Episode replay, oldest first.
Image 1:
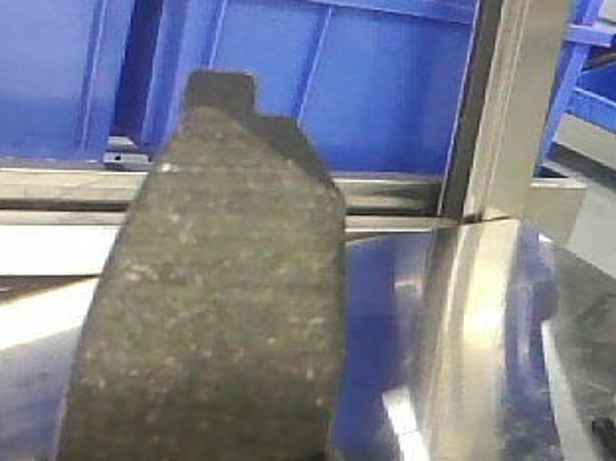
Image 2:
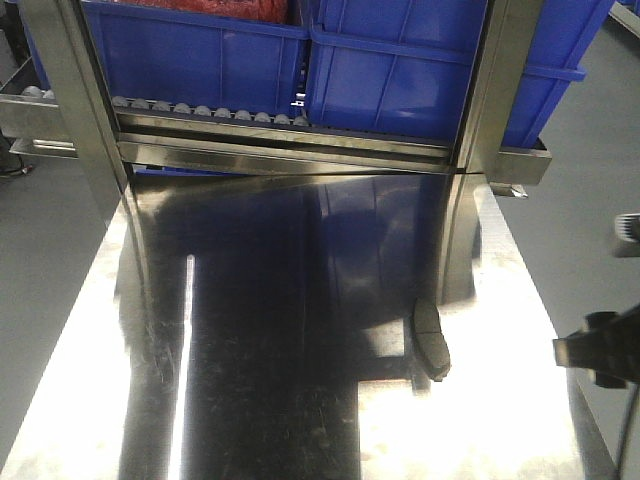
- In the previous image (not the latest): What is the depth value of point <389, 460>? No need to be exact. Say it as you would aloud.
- fifty-four centimetres
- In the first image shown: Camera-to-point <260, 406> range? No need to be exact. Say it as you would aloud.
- eleven centimetres
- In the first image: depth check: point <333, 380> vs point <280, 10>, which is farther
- point <280, 10>
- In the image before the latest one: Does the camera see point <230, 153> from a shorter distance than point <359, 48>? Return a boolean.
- true
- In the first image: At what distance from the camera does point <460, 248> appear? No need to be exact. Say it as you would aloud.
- eighty-three centimetres
